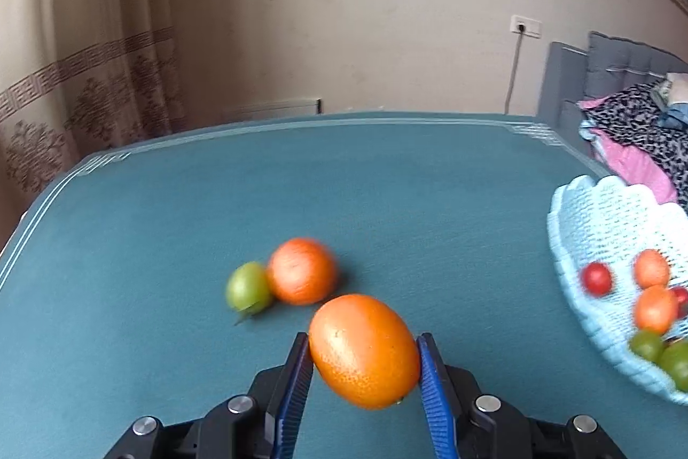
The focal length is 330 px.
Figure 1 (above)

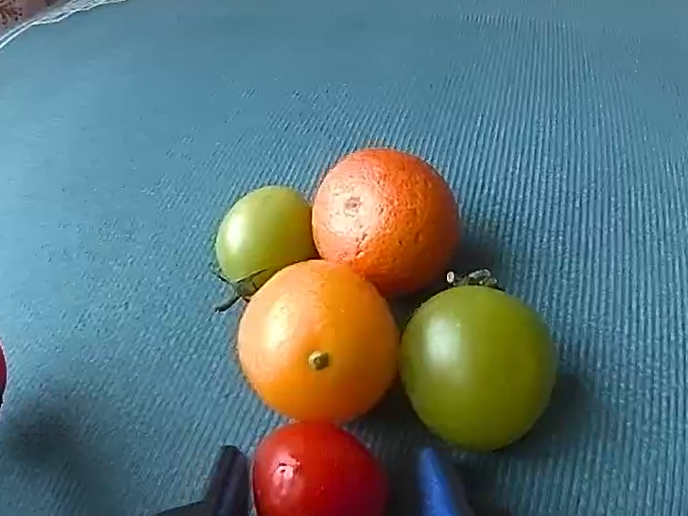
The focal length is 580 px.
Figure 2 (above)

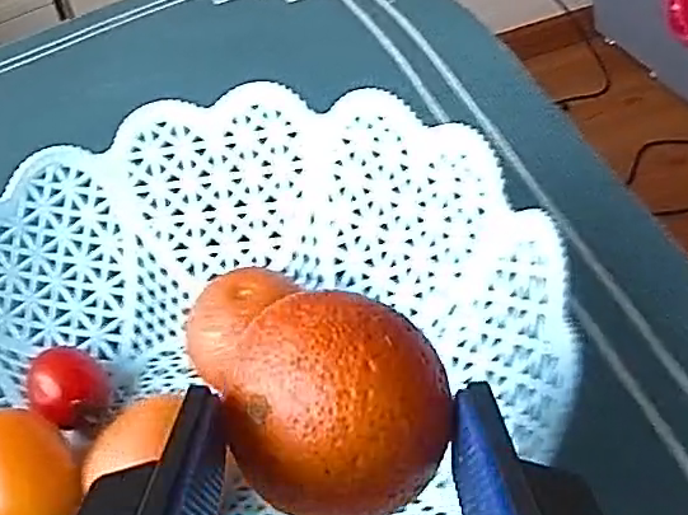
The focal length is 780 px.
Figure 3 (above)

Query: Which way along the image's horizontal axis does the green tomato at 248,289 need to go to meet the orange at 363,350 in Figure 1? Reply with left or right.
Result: Right.
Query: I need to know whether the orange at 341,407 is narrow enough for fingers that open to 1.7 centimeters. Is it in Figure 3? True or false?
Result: False.
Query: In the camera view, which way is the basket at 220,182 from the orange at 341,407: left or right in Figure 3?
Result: Left.
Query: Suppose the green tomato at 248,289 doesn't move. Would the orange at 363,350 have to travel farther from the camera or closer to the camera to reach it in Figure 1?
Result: Farther.
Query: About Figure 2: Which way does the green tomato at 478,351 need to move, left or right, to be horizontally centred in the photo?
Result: Left.
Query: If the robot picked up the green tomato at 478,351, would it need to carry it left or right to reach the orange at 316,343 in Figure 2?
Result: Left.
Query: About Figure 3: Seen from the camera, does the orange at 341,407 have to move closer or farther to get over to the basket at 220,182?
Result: Farther.
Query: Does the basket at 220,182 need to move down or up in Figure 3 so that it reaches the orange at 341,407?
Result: Down.
